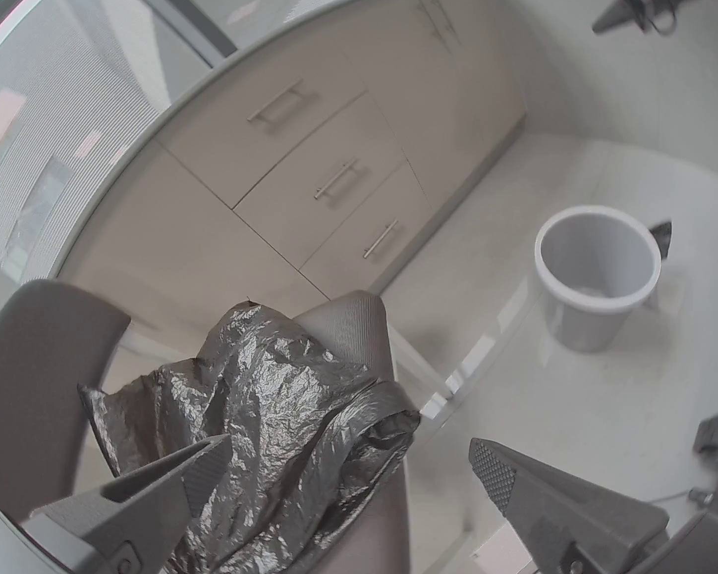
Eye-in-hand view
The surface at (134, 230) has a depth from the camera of 0.40 m.
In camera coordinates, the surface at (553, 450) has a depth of 0.39 m.
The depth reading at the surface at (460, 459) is 0.48 m.
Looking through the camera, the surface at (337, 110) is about 0.55 m away.
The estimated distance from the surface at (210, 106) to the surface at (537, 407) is 0.93 m.
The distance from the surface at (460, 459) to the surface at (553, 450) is 0.21 m.
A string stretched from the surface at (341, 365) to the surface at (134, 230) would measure 0.51 m.
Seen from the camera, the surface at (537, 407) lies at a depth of 0.46 m.
